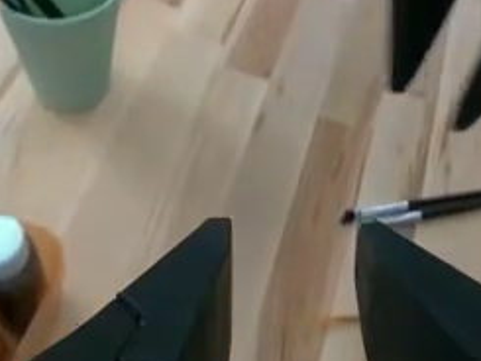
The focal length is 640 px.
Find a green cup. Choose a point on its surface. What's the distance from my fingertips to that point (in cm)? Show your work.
Where the fingertips would meet: pixel (298, 261), depth: about 11.0 cm
Green cup: pixel (63, 44), depth: about 39.1 cm
Ahead = object depth - fingertip depth = 39.1 - 11.0 = 28.1 cm
Right of the fingertips: about -11.8 cm
Down from the fingertips: about -8.5 cm
Distance = sqrt(ahead^2 + right^2 + down^2) = sqrt(28.1^2 + (-11.8)^2 + (-8.5)^2) = 31.6 cm
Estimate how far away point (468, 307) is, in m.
0.07
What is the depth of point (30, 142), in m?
0.44
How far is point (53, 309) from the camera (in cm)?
34.7
